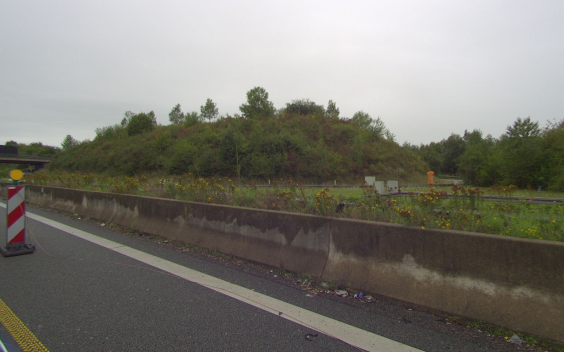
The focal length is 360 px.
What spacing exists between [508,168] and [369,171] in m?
27.0

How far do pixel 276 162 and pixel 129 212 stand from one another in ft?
158

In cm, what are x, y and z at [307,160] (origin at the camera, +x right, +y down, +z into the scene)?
(425, -249, 5944)

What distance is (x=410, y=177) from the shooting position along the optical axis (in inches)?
2585

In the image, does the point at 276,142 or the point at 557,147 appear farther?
the point at 276,142

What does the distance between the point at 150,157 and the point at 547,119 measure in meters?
60.6

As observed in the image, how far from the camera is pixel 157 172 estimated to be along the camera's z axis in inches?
2603

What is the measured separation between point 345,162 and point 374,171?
533cm

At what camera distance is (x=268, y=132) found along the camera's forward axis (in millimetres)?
67657

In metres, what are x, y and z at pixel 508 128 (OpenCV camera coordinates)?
(23.81, -4.88, 37.54)

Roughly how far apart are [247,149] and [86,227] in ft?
170

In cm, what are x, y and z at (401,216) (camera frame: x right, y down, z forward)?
(154, 50, 469)

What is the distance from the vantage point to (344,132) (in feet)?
231

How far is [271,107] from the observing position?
78.3 m

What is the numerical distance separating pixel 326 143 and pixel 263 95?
18.7m

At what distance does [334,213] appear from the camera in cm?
513

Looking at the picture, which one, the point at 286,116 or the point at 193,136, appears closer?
the point at 193,136

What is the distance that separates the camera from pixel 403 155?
235 feet

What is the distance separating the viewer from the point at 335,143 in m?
68.8

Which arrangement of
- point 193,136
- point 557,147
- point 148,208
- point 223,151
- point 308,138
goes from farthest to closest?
point 193,136, point 308,138, point 223,151, point 557,147, point 148,208

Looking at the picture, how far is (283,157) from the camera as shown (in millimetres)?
57991

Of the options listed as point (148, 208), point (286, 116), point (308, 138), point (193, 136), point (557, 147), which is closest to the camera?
point (148, 208)

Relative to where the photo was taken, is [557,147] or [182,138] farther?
[182,138]
